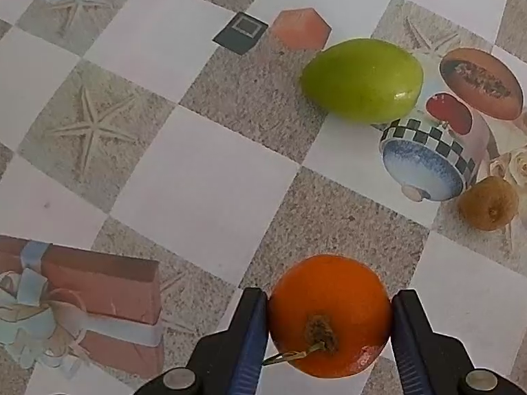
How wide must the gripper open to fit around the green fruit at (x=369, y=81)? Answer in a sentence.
My estimate is 4.9 cm.

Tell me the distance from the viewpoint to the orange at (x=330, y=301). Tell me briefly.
Roughly 11.2 cm from the viewpoint.

